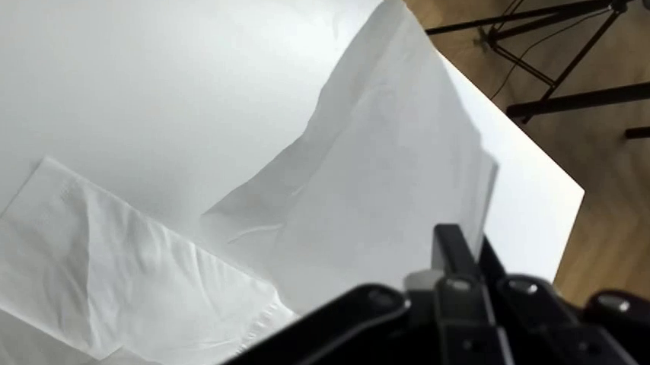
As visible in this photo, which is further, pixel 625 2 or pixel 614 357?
pixel 625 2

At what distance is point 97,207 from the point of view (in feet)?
1.28

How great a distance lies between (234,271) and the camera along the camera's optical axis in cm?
44.0

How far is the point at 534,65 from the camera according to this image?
179.2 centimetres

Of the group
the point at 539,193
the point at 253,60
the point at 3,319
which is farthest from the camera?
the point at 539,193

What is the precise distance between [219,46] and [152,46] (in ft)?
0.17

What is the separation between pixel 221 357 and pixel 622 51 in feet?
7.20

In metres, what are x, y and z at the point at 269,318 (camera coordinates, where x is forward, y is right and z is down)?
(0.451, -0.044, 0.111)

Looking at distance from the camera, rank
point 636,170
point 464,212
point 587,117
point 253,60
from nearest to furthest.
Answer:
point 464,212 → point 253,60 → point 587,117 → point 636,170

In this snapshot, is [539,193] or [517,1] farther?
[517,1]

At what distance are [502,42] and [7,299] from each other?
163.5cm

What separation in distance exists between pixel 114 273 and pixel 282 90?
0.630 feet

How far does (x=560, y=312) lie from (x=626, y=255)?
233.7 cm

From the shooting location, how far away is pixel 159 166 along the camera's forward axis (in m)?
0.41

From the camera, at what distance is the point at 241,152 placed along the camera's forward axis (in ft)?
1.47

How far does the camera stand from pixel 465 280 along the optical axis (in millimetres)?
128

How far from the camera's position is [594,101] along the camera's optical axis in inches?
58.17

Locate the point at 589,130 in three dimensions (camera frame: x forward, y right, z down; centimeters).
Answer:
(201.0, 97.5, -19.3)

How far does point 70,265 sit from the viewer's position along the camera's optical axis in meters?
0.38

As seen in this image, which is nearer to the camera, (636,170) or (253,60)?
(253,60)

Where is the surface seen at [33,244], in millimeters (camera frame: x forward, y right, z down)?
(371, -187, 40)

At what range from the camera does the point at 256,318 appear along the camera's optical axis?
1.461 feet

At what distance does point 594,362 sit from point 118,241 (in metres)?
0.36
